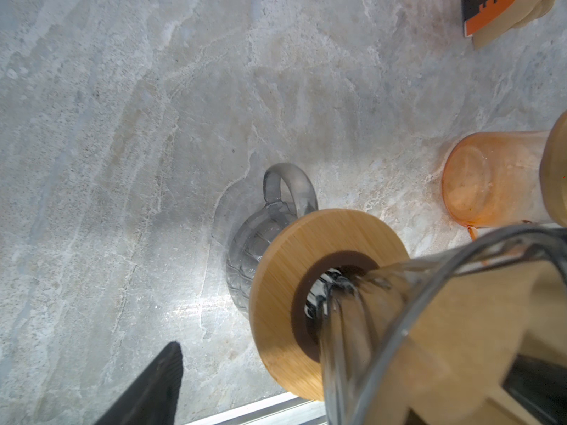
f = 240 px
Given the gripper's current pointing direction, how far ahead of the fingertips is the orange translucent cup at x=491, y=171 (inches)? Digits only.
6.4
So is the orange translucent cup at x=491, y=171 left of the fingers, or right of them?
right
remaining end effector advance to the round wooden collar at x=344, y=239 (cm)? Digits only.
4.6
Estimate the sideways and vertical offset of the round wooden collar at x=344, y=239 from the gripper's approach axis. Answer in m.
right by 0.045 / up by 0.021
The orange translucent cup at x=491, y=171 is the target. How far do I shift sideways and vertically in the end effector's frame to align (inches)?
right by 8.9 / up by 0.8
